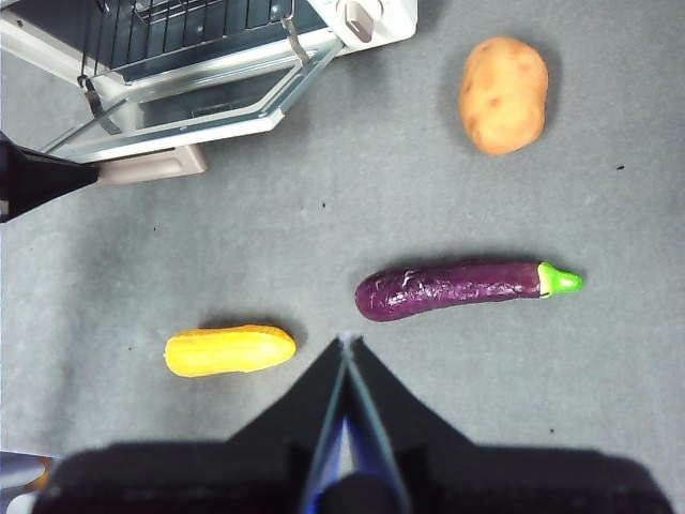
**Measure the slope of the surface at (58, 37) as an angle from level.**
~86 degrees

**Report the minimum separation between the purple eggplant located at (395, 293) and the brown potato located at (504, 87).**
~3.2 inches

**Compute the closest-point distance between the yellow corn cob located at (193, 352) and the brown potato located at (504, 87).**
~9.0 inches

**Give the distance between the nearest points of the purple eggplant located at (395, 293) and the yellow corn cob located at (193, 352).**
~3.1 inches

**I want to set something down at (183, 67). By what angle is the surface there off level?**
~77 degrees

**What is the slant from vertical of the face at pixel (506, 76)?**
~84 degrees

